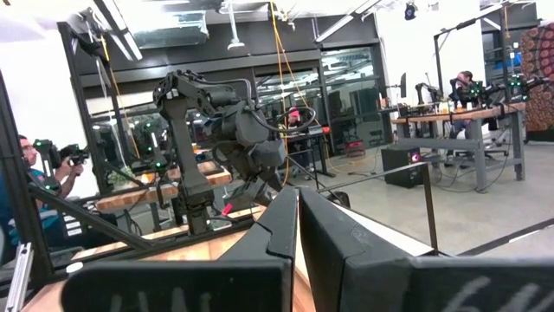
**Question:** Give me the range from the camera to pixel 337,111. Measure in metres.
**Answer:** 5.04

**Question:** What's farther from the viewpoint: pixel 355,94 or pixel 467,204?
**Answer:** pixel 355,94

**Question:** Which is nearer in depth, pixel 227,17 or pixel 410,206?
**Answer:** pixel 410,206

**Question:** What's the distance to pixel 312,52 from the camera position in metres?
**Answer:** 5.01

